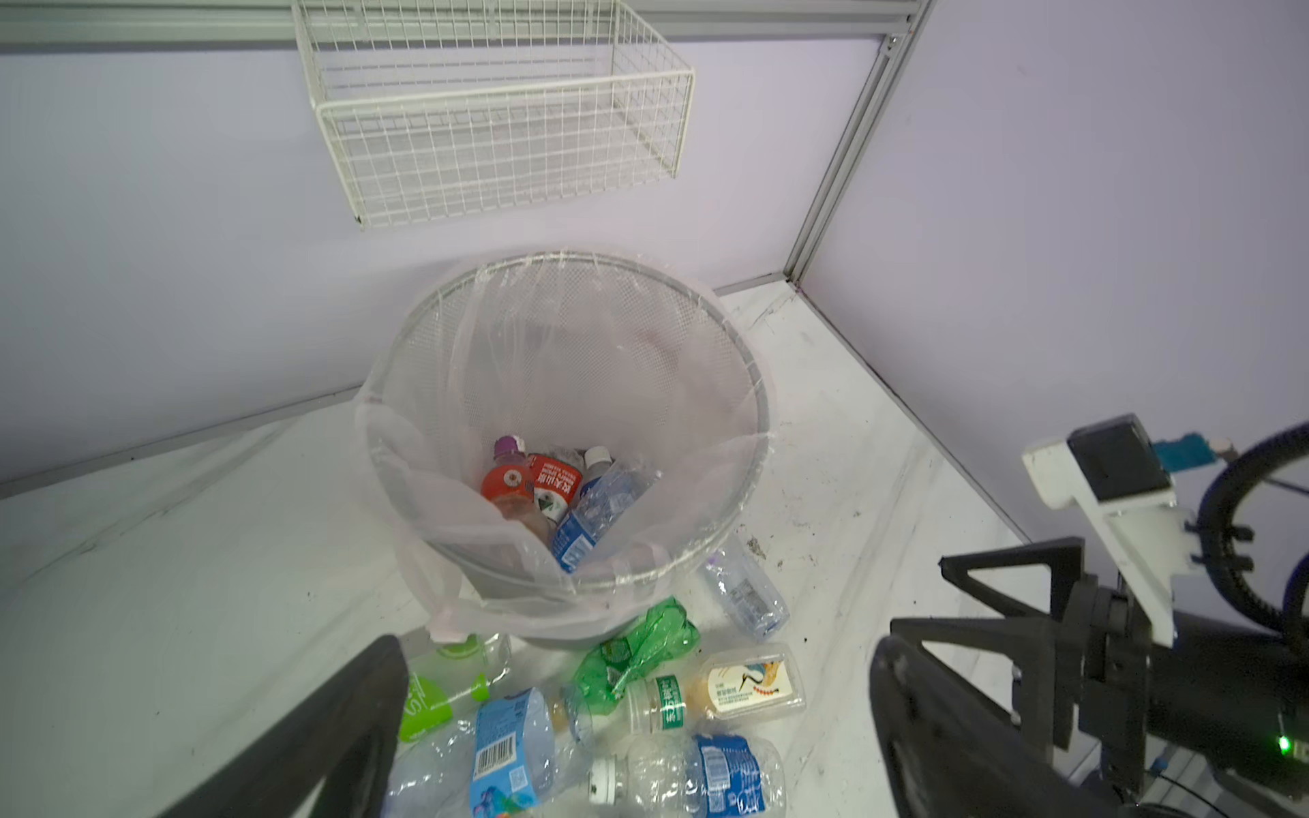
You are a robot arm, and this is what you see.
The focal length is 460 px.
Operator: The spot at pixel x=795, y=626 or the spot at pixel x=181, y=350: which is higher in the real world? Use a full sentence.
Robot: Of the spot at pixel x=795, y=626 and the spot at pixel x=181, y=350, the spot at pixel x=181, y=350 is higher.
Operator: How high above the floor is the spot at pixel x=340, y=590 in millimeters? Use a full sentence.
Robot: Measured up from the floor, the spot at pixel x=340, y=590 is at 0 millimeters.
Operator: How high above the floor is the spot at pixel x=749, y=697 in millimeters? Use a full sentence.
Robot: Measured up from the floor, the spot at pixel x=749, y=697 is at 60 millimeters.
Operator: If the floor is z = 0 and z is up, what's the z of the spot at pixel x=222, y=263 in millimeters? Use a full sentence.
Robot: The spot at pixel x=222, y=263 is 187 millimeters above the floor.
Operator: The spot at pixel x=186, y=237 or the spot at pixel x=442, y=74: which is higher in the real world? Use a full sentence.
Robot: Of the spot at pixel x=186, y=237 and the spot at pixel x=442, y=74, the spot at pixel x=442, y=74 is higher.
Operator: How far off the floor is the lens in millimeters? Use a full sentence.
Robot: The lens's height over the floor is 524 millimeters.
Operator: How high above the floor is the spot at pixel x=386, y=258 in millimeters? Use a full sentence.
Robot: Measured up from the floor, the spot at pixel x=386, y=258 is at 160 millimeters.
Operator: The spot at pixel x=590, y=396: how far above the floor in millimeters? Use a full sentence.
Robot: Measured up from the floor, the spot at pixel x=590, y=396 is at 122 millimeters.
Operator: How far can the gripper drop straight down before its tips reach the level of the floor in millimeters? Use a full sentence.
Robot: To bring its tips level with the floor, the hand must descend 420 millimeters.
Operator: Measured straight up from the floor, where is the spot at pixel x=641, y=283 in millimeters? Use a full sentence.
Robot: Relative to the floor, the height of the spot at pixel x=641, y=283 is 265 millimeters.
